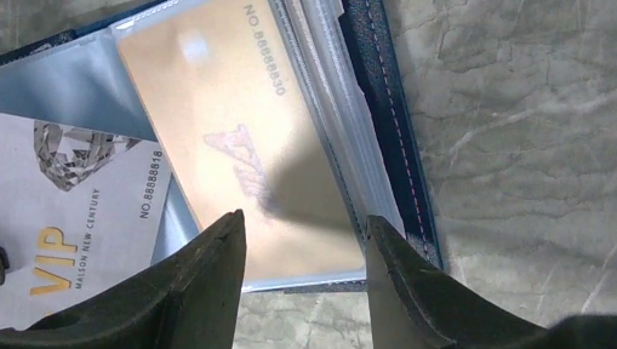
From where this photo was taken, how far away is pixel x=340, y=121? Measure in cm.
14.2 cm
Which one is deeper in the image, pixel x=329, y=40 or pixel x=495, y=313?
Pixel x=329, y=40
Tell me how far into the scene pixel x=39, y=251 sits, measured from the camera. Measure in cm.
18.0 cm
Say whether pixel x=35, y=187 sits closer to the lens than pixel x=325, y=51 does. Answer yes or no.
No
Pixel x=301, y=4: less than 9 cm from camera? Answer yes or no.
No
